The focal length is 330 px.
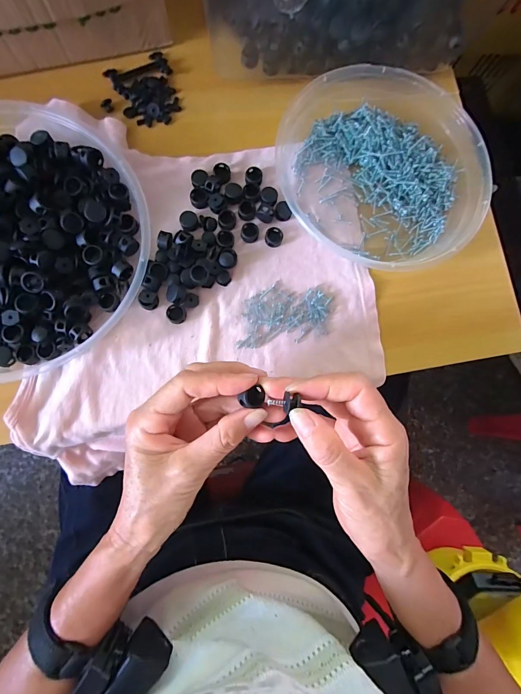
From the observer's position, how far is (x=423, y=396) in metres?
0.848

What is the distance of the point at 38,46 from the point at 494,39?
0.871 meters

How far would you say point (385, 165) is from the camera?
0.326 metres

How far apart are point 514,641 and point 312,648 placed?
18.47 inches

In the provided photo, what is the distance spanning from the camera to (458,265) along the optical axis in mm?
340

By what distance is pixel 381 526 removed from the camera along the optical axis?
0.201 m

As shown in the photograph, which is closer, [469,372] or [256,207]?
[256,207]

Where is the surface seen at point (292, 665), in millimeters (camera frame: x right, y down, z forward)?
(23, 231, 240)

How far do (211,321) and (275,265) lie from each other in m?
0.084

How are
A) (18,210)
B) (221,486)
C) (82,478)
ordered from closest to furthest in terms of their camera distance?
(18,210), (82,478), (221,486)

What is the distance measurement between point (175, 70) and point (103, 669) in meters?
0.516

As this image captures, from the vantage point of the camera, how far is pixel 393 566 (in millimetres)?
213

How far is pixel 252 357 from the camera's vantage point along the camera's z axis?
1.009ft

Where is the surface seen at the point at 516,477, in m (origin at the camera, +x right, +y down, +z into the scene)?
(0.665, 0.339, 0.856)

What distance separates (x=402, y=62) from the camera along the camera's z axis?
1.100 ft

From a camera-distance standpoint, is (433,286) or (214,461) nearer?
(214,461)

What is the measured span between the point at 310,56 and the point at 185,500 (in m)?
0.406

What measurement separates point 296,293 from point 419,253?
0.133 metres

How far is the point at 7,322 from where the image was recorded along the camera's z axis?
0.273 meters

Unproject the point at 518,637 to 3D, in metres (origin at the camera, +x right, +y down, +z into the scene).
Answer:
(0.379, 0.427, 0.485)

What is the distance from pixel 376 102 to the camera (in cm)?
33.8

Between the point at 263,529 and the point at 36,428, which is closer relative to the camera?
the point at 36,428

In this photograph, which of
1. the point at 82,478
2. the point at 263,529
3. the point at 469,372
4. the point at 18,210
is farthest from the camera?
the point at 469,372
